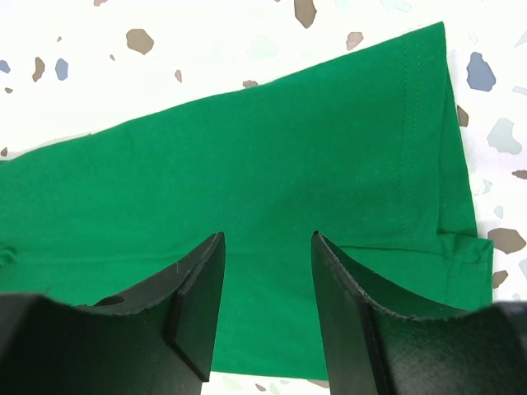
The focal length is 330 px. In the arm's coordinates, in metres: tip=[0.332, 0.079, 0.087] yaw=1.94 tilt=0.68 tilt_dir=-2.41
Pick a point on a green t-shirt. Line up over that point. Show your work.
Green t-shirt: at (342, 148)
Going straight down, the gripper lands at: (296, 204)
Gap right in the image ≈ 0.027 m
Gap up in the image ≈ 0.037 m
Image right, in the arm's axes = (cos(yaw), sin(yaw)) = (cos(1.94), sin(1.94)) = (-0.361, 0.933)
Image up, in the arm's axes = (-sin(yaw), cos(yaw)) = (-0.933, -0.361)
Move = gap right * image right + gap up * image up = 0.027 * (-0.361, 0.933) + 0.037 * (-0.933, -0.361) = (-0.044, 0.012) m
New position = tip + move = (0.332, 0.079) + (-0.044, 0.012) = (0.288, 0.091) m
Length of the move = sqrt((-0.044)^2 + 0.012^2) = 0.046 m
Lined up to begin with (within 0.02 m)? 0.046 >= 0.02, so no
